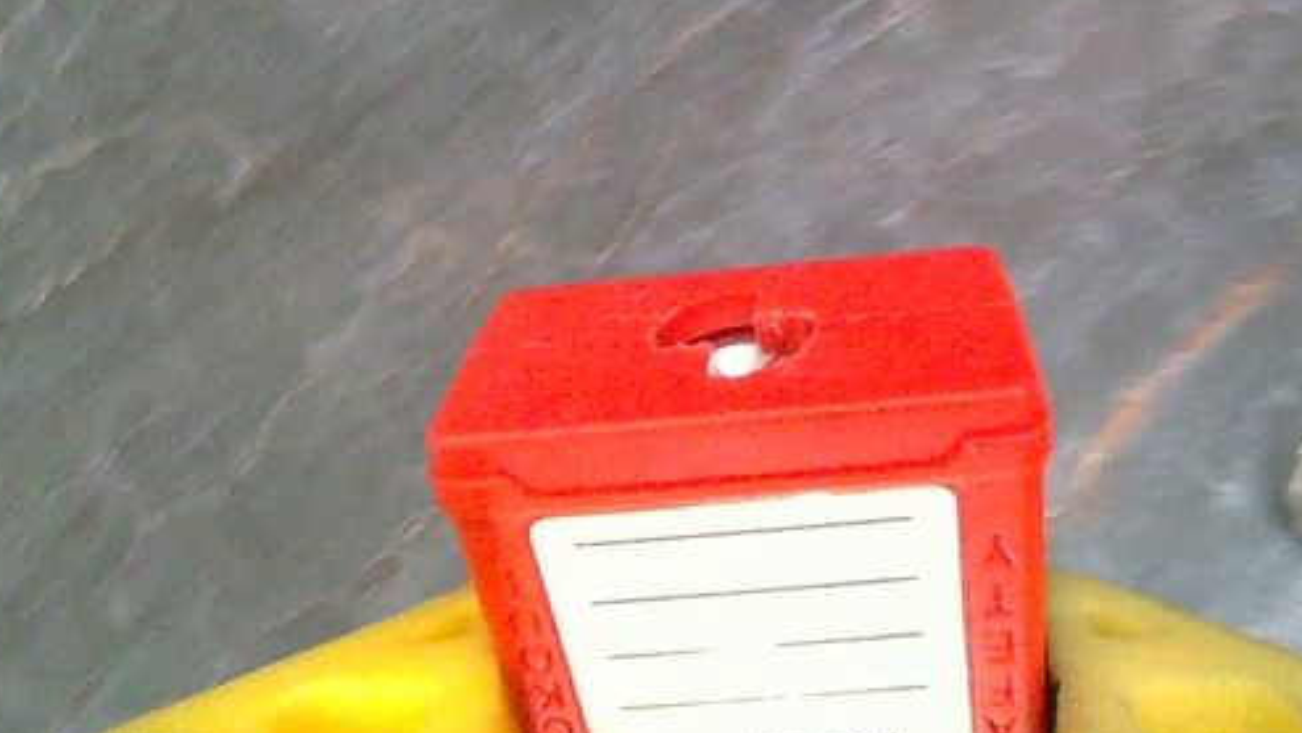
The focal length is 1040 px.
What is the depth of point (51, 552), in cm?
19.2
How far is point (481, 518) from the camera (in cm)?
6.5
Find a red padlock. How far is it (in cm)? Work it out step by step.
Location: (741, 494)
Edges: (470, 562), (1039, 562)
Span in the image = 1039 - 470 = 569 px
Actual span ~ 3.7 cm
Distance = focal length * actual span / span in the image = 1040 * 3.7 / 569 = 6.8 cm
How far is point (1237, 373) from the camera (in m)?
0.196
